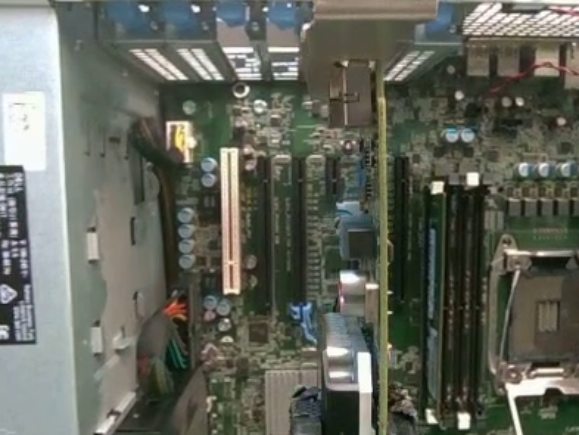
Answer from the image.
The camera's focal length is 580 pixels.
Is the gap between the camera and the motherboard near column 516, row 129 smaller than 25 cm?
no
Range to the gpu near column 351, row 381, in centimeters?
Approximately 12.6 cm.
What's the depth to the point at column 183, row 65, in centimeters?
Close to 29.3 cm.
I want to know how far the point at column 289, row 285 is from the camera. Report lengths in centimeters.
Approximately 35.7 cm.
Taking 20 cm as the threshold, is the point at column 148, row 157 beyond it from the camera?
yes
